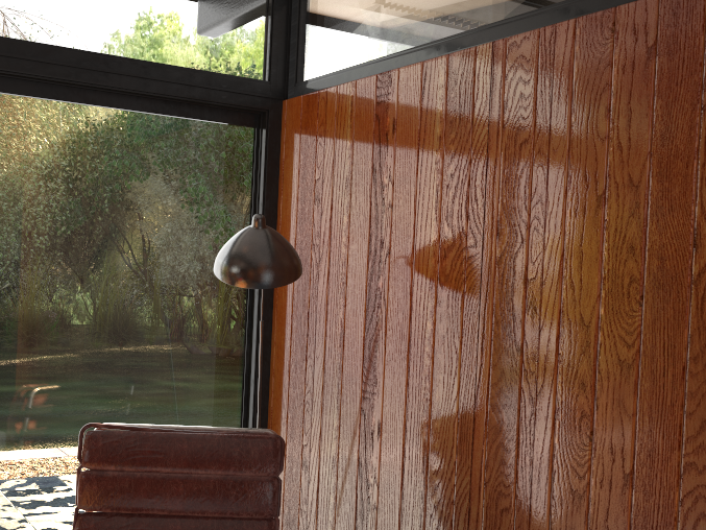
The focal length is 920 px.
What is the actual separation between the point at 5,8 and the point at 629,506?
2.31m

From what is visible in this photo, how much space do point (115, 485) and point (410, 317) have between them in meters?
0.96

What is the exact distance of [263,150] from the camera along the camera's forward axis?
3361 mm

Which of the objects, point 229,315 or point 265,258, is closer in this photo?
point 265,258

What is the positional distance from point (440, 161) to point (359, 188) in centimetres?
42

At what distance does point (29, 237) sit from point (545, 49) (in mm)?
1731

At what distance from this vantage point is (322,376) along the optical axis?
3.05 m

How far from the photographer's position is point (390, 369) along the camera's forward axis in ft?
8.91

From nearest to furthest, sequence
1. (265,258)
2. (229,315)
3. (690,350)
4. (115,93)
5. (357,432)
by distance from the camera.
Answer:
(690,350)
(265,258)
(357,432)
(115,93)
(229,315)

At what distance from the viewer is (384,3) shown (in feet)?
9.51

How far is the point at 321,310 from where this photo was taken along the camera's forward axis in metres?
3.07

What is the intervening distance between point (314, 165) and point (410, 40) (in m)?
0.59

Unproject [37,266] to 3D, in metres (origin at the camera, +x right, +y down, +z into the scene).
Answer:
(-1.02, 0.01, 2.99)

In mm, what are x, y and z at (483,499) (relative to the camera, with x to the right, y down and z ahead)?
(332, 597, 2340)

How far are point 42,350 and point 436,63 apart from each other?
5.10 feet

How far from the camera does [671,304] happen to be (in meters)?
1.88

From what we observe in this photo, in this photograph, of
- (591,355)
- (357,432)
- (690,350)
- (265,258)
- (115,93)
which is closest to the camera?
(690,350)

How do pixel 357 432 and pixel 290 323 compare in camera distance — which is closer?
pixel 357 432

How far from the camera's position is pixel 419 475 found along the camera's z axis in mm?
2570

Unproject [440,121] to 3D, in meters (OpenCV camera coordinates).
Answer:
(0.24, -0.40, 2.57)

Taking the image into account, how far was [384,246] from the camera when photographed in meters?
2.77

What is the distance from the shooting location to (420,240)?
262 centimetres

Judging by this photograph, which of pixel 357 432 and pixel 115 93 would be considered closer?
pixel 357 432
